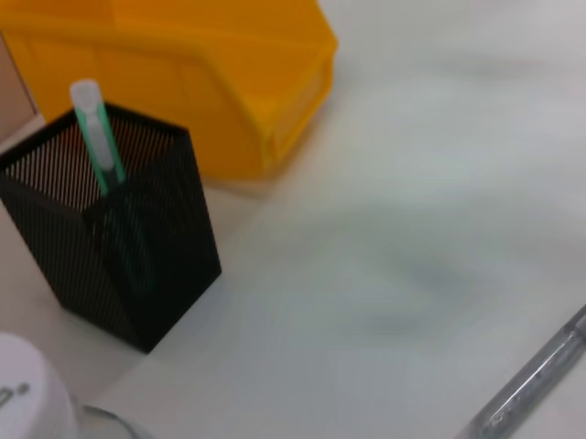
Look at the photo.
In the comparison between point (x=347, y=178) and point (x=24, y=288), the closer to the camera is point (x=24, y=288).
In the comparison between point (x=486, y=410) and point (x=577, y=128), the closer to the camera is point (x=486, y=410).
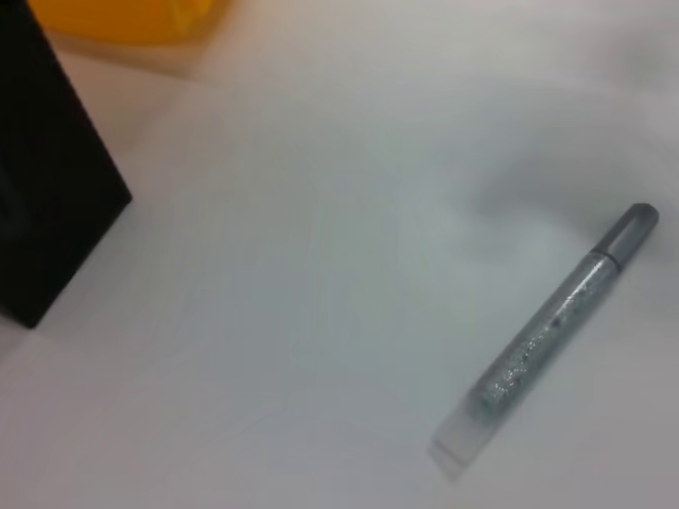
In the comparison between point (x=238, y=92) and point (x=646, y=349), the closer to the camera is point (x=646, y=349).
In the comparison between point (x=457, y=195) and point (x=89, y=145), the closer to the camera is point (x=89, y=145).
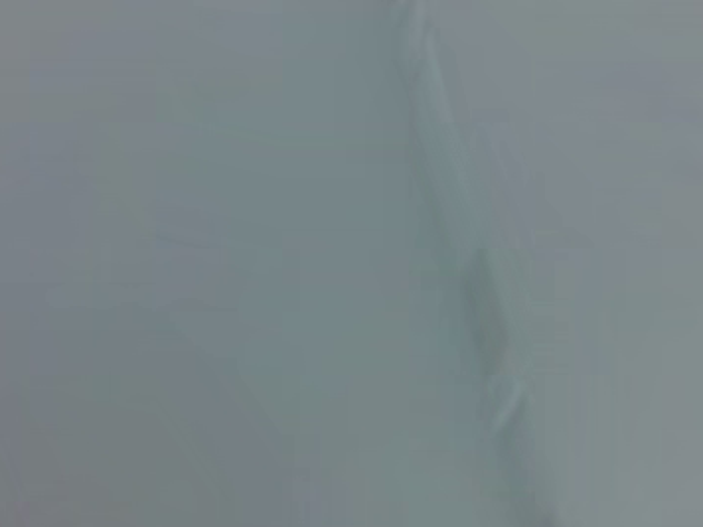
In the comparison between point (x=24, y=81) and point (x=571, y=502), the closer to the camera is point (x=24, y=81).
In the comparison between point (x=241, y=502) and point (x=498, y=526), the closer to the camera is point (x=241, y=502).
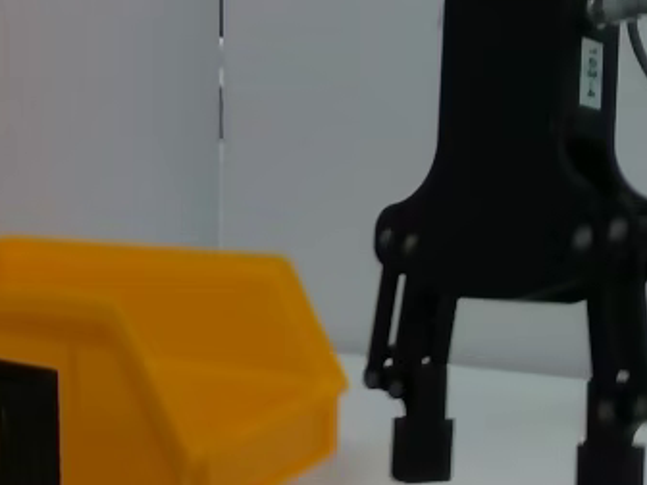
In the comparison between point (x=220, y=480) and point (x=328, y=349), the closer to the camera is point (x=220, y=480).
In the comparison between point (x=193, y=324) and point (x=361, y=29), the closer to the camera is point (x=193, y=324).
